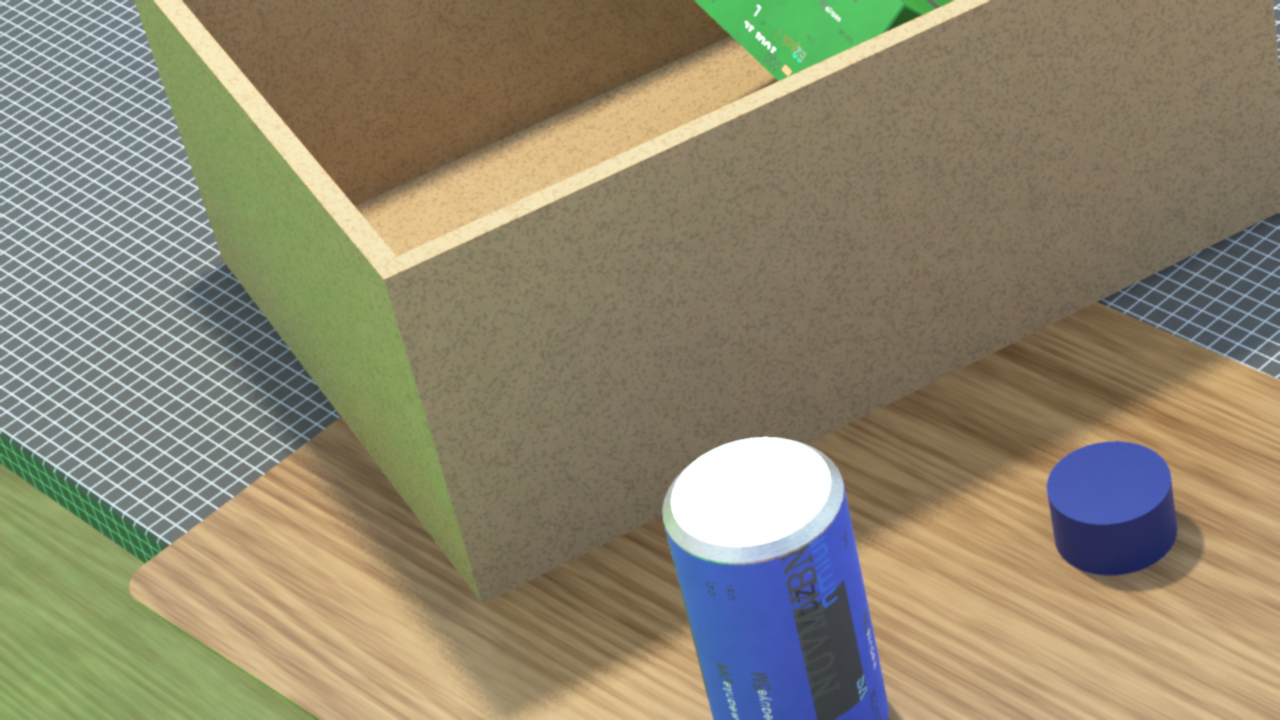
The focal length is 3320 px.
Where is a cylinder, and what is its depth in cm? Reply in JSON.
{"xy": [1112, 508], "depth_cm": 128.5}
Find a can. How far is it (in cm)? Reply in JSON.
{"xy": [774, 585], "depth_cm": 117.3}
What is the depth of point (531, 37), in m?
1.582
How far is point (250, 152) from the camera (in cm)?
138.7
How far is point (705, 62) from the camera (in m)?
1.623
